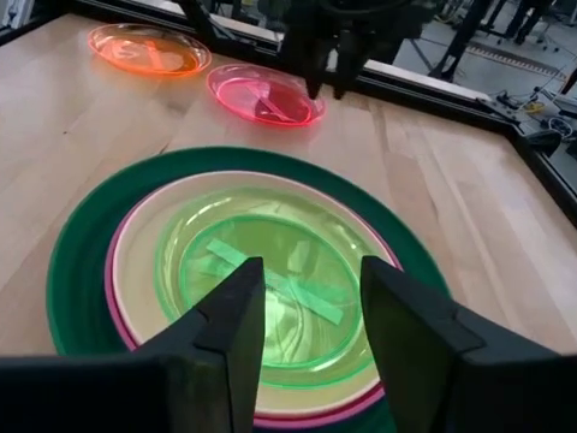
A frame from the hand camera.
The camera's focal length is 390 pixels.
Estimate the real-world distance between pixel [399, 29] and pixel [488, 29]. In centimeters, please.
around 516.4 cm
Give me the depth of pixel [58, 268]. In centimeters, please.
around 20.6 cm
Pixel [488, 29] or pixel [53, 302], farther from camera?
pixel [488, 29]
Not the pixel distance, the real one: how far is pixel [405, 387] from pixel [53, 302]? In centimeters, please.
around 18.0 cm
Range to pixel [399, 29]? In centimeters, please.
around 36.9 cm
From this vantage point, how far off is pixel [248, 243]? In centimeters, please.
around 27.6 cm
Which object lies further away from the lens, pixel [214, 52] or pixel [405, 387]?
pixel [214, 52]
